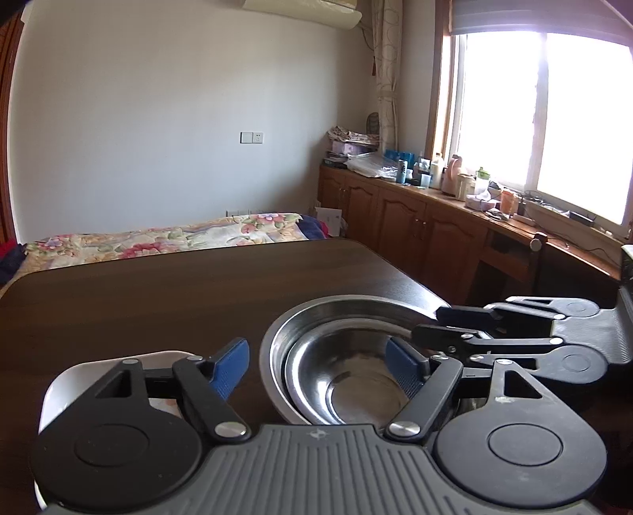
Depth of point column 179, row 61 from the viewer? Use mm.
1445 millimetres
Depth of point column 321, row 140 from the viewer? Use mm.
2199 millimetres
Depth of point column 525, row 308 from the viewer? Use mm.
191 millimetres
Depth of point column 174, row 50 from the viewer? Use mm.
1382 millimetres
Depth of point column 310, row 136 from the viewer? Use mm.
2147 millimetres
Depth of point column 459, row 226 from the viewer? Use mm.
1271 millimetres
